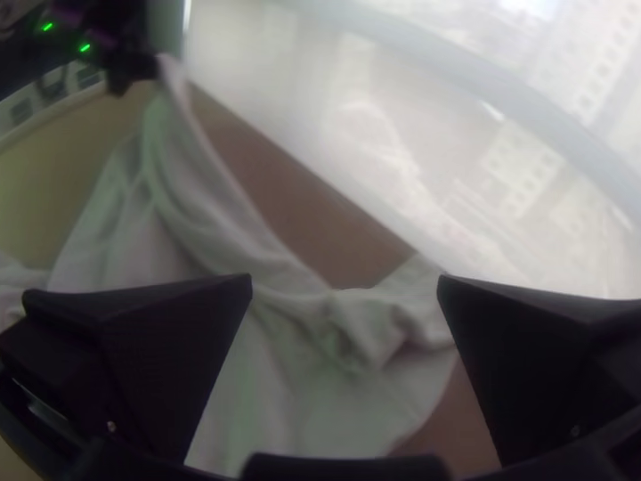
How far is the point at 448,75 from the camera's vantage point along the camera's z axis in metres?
0.449

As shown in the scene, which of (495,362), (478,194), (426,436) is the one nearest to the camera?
(495,362)

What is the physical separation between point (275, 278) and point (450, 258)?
449 mm

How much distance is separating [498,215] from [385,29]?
42.1 cm

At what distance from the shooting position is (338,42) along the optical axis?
55.1cm

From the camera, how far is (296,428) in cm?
24.4

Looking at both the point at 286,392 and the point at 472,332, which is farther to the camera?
the point at 286,392

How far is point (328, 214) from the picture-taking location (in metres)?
0.401

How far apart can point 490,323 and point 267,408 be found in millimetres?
243

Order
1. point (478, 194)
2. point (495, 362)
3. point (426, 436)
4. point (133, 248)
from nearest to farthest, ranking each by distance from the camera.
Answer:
point (495, 362), point (426, 436), point (133, 248), point (478, 194)

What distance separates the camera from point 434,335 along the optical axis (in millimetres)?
318

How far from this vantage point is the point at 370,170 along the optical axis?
26.32 inches

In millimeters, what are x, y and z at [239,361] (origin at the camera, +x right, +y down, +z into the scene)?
(-79, 118, 275)

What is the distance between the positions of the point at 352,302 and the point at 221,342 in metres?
0.254

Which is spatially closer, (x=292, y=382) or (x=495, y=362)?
(x=495, y=362)

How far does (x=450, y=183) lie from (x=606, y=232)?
335mm

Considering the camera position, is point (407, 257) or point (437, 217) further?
point (437, 217)

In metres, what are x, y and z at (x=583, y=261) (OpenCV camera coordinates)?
(0.490, 0.058, 0.419)

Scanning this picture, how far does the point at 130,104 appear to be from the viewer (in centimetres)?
48.4

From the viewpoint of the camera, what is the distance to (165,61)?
11.92 inches

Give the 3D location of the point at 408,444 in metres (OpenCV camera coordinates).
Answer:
(0.079, 0.204, 0.242)

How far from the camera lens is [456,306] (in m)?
0.092

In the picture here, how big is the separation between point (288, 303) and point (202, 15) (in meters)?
0.994
